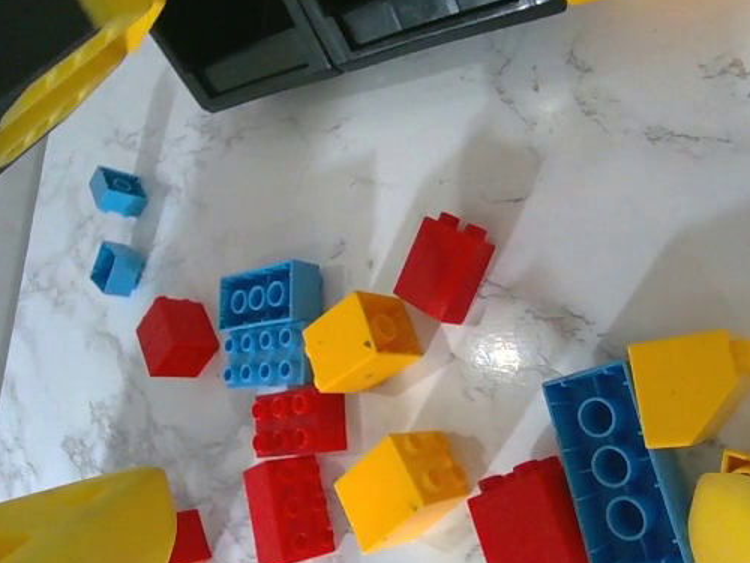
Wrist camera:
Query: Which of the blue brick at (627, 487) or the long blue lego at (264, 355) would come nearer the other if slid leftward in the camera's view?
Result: the blue brick
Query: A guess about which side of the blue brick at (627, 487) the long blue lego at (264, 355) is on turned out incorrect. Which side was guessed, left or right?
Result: right
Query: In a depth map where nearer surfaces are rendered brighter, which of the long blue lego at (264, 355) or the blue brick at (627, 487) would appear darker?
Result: the long blue lego
